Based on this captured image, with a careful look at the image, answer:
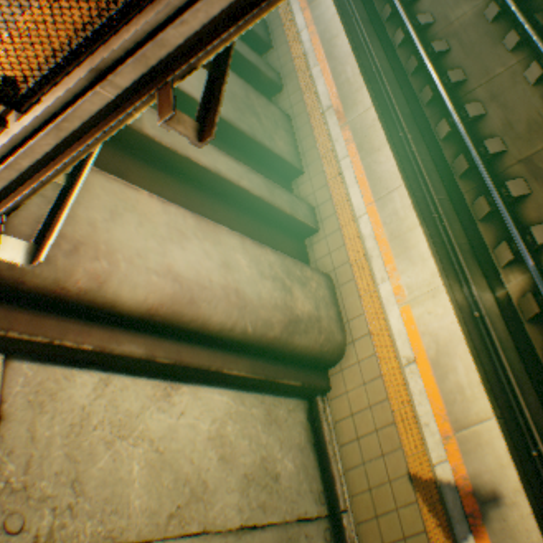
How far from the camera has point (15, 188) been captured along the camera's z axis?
435 cm

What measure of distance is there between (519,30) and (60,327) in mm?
9349

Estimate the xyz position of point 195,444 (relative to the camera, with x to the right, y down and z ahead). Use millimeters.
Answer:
(-797, 1929, 6781)

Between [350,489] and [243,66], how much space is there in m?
8.23

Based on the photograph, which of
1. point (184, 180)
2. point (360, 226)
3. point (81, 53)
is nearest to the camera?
point (81, 53)

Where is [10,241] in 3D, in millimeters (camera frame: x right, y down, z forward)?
(-1963, -281, 4531)

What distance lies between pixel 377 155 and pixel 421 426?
469 centimetres

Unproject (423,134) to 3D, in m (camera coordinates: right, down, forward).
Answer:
(3.23, -2.92, 10.61)

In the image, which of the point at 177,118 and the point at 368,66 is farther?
the point at 368,66

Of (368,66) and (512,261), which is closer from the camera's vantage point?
(512,261)

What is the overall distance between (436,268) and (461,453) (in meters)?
2.61

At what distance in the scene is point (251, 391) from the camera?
787 centimetres

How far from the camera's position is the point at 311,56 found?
37.7ft

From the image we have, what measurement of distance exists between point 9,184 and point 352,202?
6.57 metres

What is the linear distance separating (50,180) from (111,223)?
133cm

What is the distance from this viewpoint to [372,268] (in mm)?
8905

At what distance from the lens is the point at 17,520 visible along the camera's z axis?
506cm

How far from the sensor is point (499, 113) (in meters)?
9.32

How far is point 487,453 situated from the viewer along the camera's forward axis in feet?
22.9

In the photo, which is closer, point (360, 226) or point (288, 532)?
point (288, 532)

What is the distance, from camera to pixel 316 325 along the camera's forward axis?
829 centimetres

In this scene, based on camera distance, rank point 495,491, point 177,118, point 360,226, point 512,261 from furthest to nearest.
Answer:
point 360,226 → point 512,261 → point 495,491 → point 177,118

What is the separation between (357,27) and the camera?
11725mm
